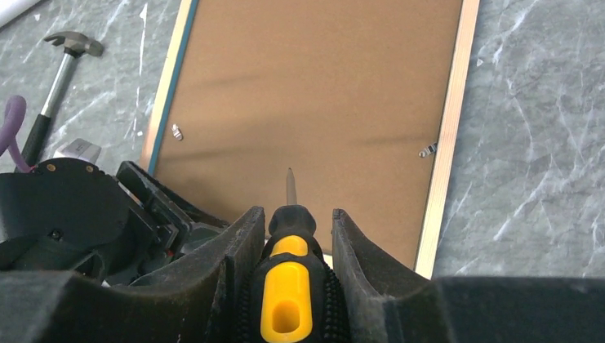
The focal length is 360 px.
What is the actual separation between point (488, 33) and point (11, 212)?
0.410m

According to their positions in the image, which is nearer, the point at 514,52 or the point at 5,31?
the point at 514,52

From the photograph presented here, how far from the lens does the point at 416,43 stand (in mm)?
363

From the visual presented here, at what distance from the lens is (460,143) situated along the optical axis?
13.70 inches

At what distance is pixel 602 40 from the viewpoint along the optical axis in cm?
32.9

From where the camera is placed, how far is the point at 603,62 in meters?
0.326

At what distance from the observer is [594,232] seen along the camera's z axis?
0.310 m

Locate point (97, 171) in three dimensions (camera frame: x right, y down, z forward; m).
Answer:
(-0.125, 0.000, 0.217)

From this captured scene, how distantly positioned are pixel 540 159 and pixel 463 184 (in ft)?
0.245

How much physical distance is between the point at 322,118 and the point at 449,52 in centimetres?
14.6

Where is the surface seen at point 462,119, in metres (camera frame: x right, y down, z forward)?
(0.161, -0.052, 0.351)

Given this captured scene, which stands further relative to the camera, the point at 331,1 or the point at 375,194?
the point at 331,1

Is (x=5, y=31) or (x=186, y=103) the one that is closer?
(x=186, y=103)

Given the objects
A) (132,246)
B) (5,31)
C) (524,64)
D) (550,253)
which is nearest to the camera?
(132,246)

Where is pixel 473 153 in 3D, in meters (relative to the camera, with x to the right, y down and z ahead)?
(0.168, -0.018, 0.344)

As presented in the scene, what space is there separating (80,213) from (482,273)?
0.328 meters

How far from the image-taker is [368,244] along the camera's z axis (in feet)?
0.326

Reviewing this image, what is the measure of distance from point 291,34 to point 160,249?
0.265 m

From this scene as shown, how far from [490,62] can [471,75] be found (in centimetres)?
2.2

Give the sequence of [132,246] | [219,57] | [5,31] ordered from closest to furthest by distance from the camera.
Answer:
[132,246] < [219,57] < [5,31]

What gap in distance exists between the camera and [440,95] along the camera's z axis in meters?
0.350

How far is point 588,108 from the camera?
1.063 ft

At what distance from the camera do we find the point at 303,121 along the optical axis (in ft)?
1.250
